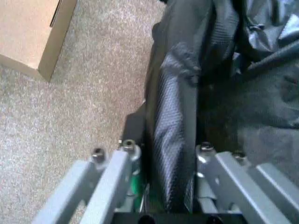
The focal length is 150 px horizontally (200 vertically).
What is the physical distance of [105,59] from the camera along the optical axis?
0.354 m

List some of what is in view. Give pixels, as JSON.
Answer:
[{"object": "garbage bag", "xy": [177, 93]}]

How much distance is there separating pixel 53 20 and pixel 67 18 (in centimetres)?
4.8

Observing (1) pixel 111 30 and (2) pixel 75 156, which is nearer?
(2) pixel 75 156

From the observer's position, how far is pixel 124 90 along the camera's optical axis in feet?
1.176

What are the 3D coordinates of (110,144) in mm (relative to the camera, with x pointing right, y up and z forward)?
(-83, -52, 335)

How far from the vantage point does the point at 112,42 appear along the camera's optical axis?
0.364 m

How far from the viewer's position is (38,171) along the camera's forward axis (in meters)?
0.289

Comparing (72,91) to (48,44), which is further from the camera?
(72,91)

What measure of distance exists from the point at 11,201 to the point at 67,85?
186mm

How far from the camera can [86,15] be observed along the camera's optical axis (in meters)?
0.353

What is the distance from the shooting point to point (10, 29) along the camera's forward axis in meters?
0.257

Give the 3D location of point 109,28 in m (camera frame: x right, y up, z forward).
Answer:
(-0.093, 0.155, 0.366)

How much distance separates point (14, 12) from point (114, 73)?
19.0 centimetres

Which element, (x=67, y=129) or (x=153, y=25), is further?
(x=153, y=25)

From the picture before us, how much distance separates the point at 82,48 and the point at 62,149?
0.560ft

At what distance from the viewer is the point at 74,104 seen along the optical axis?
0.323m

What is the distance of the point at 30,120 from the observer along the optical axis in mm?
295
